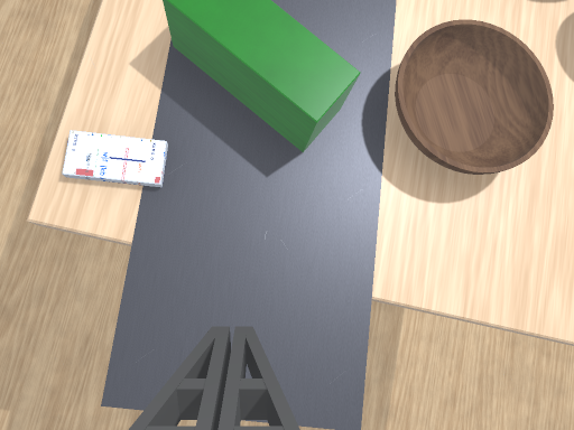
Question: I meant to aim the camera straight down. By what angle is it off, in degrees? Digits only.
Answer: 13

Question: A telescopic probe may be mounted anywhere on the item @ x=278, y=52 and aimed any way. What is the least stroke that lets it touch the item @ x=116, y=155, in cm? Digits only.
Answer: 7.7

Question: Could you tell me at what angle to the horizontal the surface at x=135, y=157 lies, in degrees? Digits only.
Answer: 0

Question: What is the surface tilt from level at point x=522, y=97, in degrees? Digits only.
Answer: 53

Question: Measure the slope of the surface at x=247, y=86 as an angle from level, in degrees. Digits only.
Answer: 90

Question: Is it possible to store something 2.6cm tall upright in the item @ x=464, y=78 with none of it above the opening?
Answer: yes

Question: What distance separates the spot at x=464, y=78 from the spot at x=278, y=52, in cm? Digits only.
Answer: 20.9

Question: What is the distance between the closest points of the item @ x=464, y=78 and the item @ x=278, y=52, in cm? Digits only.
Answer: 4.1

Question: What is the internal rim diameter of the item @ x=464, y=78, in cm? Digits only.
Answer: 13.9

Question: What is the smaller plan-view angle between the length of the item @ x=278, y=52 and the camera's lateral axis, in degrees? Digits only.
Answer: 39

